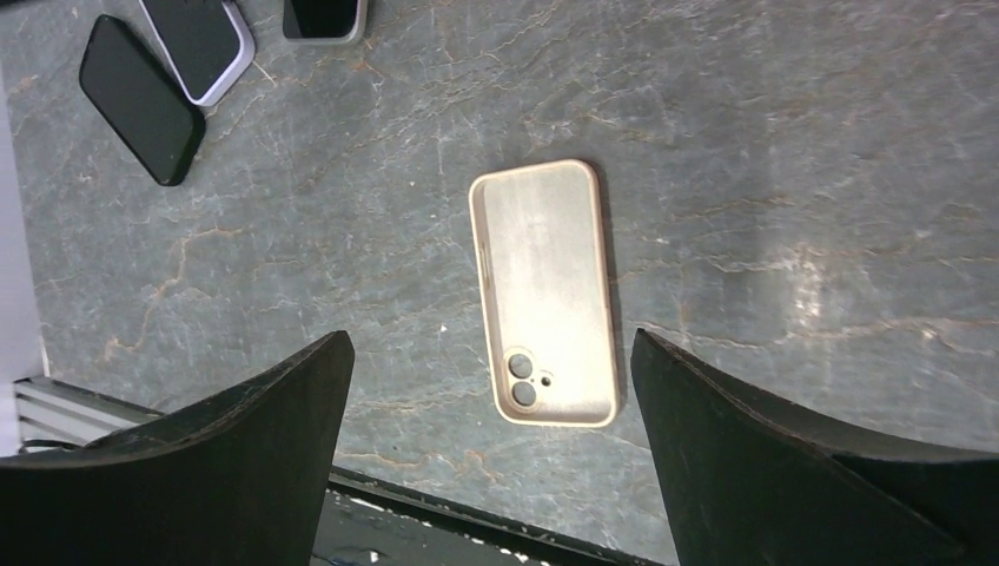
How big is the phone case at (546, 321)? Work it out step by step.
True span: about 15.6 cm
Edge pixels: (531, 166), (556, 424)
Span in pixels = sqrt((556 - 531)^2 + (424 - 166)^2) = 259 px
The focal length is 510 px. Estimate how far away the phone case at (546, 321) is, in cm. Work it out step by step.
Depth = focal length * true span / span in pixels = 510 * 15.6 / 259 = 30.7 cm
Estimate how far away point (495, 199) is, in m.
0.306
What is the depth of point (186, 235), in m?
0.439
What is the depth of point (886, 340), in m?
0.233
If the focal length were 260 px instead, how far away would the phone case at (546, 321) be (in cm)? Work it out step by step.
Depth = focal length * true span / span in pixels = 260 * 15.6 / 259 = 15.7 cm
